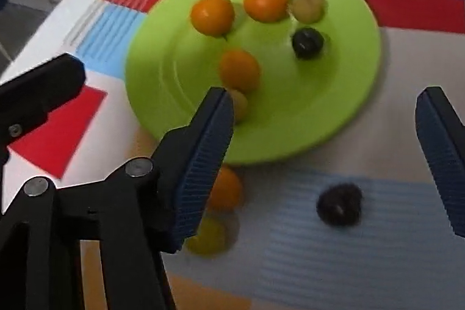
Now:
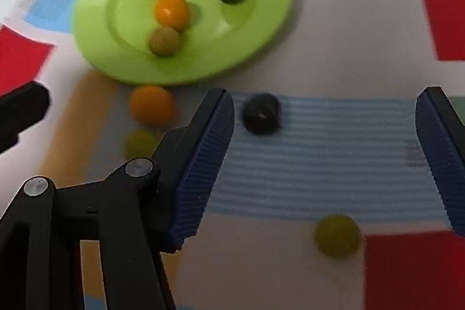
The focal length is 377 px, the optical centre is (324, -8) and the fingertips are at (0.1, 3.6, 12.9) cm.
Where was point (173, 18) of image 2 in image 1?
[240, 76]
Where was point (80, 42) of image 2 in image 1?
[132, 94]
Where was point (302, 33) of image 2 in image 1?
[388, 101]
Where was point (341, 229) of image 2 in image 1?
out of view
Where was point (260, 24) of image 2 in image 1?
[341, 90]
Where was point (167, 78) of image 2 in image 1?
[234, 155]
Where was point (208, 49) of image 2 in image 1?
[281, 120]
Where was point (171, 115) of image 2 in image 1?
[236, 198]
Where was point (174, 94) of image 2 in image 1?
[241, 177]
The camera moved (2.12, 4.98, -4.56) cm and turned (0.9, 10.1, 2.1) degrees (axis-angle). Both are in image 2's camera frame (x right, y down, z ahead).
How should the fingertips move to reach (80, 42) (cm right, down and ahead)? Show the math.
In image 1: (132, 94)
Lens distortion: too large to triangulate
Depth by eye ≈ 27.4 cm
Right of the camera ≈ -21.1 cm
Down from the camera ≈ 4.3 cm
Offset = (right, down, depth) − fingertips = (-21.1, 4.3, 27.4) − (0.1, 3.6, 12.9) = (-21.2, 0.7, 14.5) cm
Would the fingertips close on that exact spot? no
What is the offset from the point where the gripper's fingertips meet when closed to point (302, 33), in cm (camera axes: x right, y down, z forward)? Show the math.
In image 1: (388, 101)
Lens distortion: small
Without the rotation = (388, 101) rotated by (-0.9, -10.1, -2.1) degrees = (325, 105)
Shift in y = 105 − 33 = 72 px
Pixels from centre = 105 − (-8) = 113 px
Depth = (focal length × move down − pixels from centre × move ahead) / shift = (377 × 4.98 − 113 × (-4.56)) / 72 = (1877.46 − (-515.28)) / 72 = 2392.74 / 72 = 33.2 cm
Right of the camera = (x − centre x) × depth / focal length = (302 − 324) × 33.2 / 377 = -1.9 cm
Down from the camera = (y − centre y) × depth / focal length = (33 − (-8)) × 33.2 / 377 = 3.6 cm
Offset = (right, down, depth) − fingertips = (-1.9, 3.6, 33.2) − (0.1, 3.6, 12.9) = (-2.0, 0.0, 20.3) cm
Would the fingertips close on that exact spot? no
